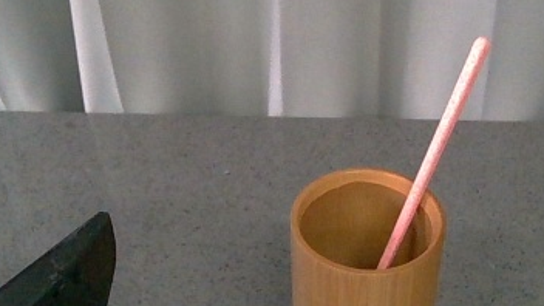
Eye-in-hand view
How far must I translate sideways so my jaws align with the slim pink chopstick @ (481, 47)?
8.0 centimetres to the right
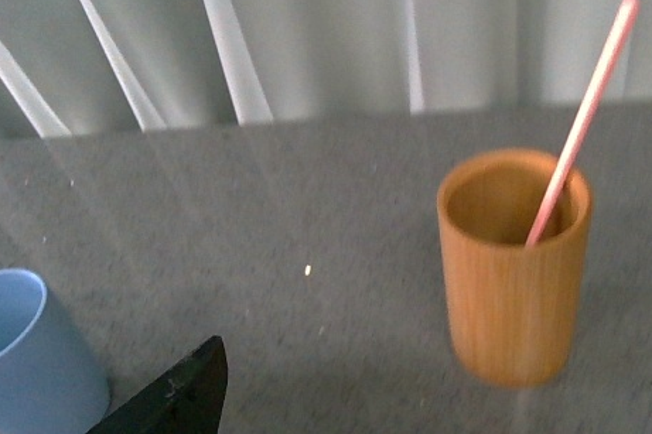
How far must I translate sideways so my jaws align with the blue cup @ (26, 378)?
21.5 centimetres to the left
